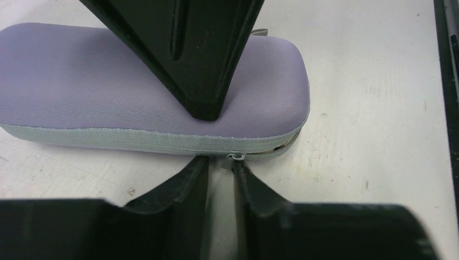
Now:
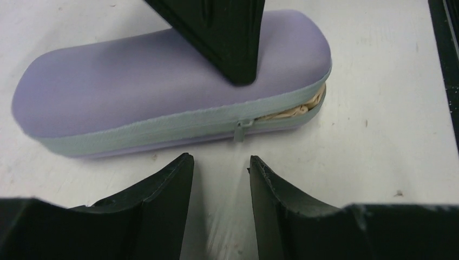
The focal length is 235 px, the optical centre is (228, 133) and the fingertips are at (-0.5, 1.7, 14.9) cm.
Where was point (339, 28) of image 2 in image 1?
[351, 72]
